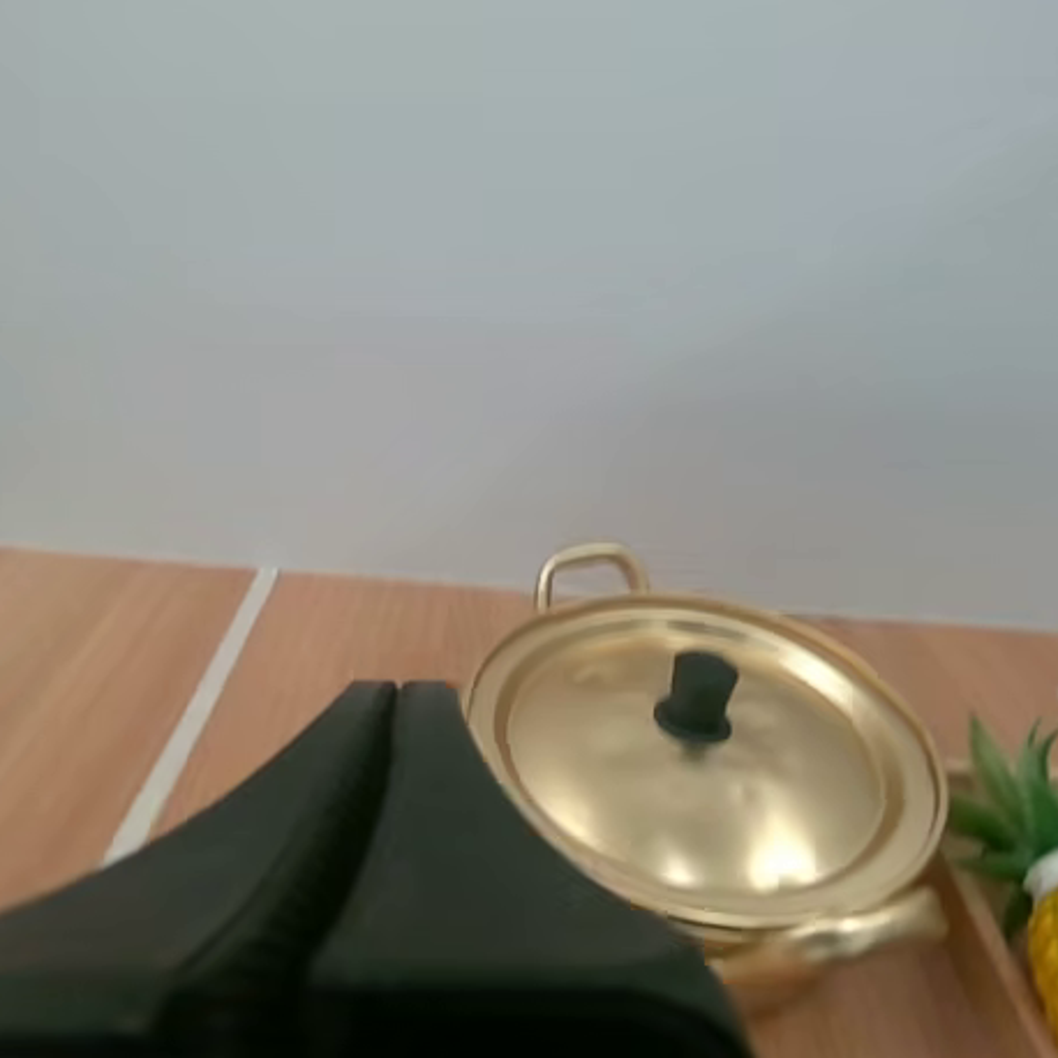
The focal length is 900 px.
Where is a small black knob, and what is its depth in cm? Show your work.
Pixel: (691, 712)
Opposite edges: (690, 739), (701, 652)
Apparent size = sqrt((701 - 690)^2 + (739 - 652)^2) = 88 px
True size ≈ 3.1 cm
Distance = focal length * true size / apparent size = 900 * 3.1 / 88 = 31.7 cm
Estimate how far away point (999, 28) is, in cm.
39.1
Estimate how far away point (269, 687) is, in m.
0.445
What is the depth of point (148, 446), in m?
0.510
